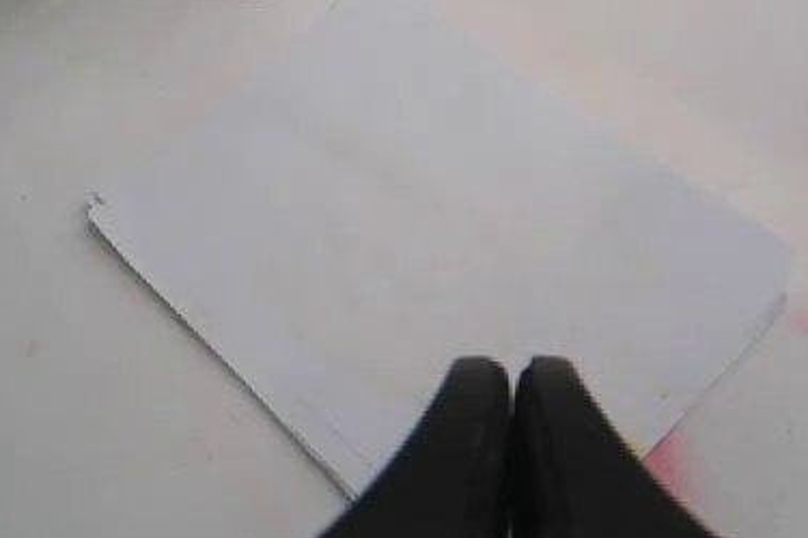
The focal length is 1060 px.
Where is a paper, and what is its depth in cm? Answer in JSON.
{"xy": [395, 209], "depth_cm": 56.8}
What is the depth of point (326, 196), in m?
0.577
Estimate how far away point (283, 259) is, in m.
0.557
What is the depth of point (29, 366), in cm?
53.9
